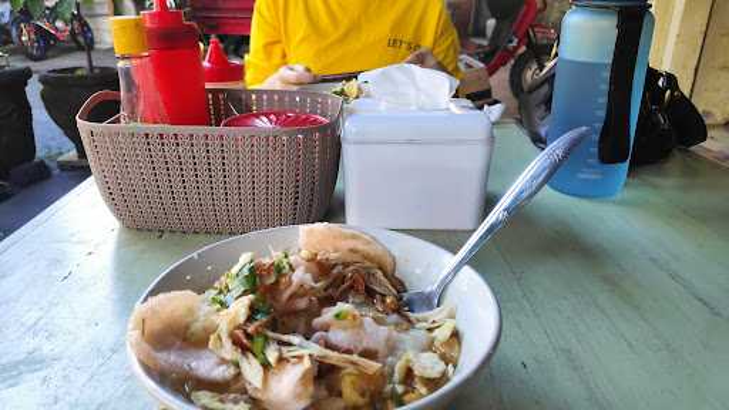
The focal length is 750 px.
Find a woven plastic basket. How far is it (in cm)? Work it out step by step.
Location: (217, 164)
Opposite edges: (91, 170), (336, 158)
Size in pixels = sqrt((336 - 91)^2 + (170 - 158)^2) = 245 px
Real size: about 21.0 cm
Distance from the camera = focal length * real size / size in pixels = 750 * 21.0 / 245 = 64.3 cm
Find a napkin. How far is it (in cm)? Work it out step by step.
Location: (409, 87)
Opposite edges: (358, 80), (454, 91)
Size in pixels = sqrt((454 - 358)^2 + (91 - 80)^2) = 97 px
Real size: about 10.1 cm
Distance from the camera = focal length * real size / size in pixels = 750 * 10.1 / 97 = 78.1 cm
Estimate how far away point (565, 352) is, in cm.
53.2
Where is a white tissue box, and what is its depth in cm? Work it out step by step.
Location: (416, 167)
Opposite edges: (343, 164), (487, 170)
Size in pixels = sqrt((487 - 343)^2 + (170 - 164)^2) = 144 px
Real size: about 12.6 cm
Distance from the camera = focal length * real size / size in pixels = 750 * 12.6 / 144 = 65.6 cm
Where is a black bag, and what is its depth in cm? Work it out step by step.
Location: (665, 120)
Opposite edges: (657, 161), (672, 74)
Size in pixels = sqrt((672 - 657)^2 + (161 - 74)^2) = 88 px
Real size: about 10.2 cm
Distance from the camera = focal length * real size / size in pixels = 750 * 10.2 / 88 = 86.9 cm
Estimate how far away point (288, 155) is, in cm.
62.9
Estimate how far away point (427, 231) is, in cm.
68.4
